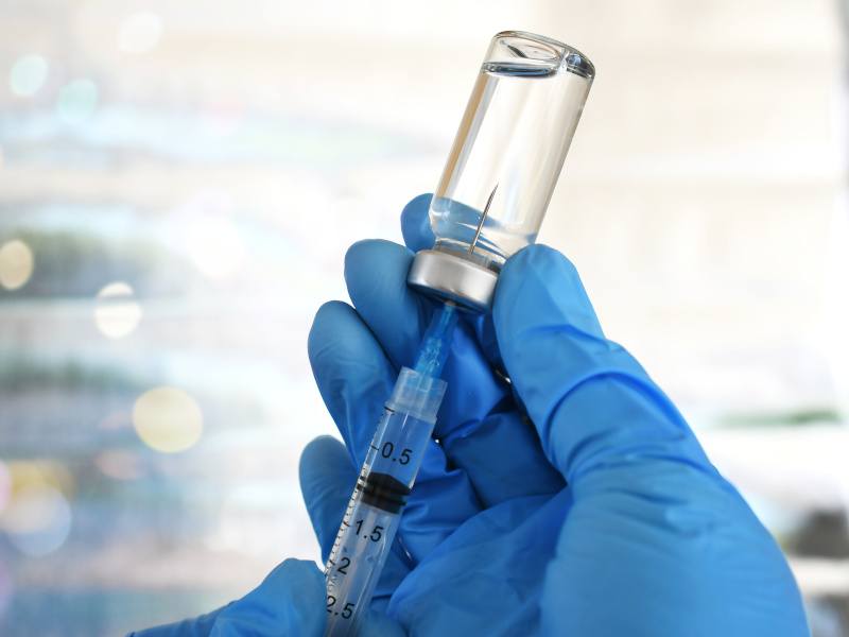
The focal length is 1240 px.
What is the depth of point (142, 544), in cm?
40.8
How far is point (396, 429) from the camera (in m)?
0.261
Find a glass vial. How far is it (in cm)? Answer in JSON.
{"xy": [503, 162], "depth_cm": 27.7}
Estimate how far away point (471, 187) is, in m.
0.277
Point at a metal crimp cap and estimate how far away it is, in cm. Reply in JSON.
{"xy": [453, 279], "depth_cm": 25.6}
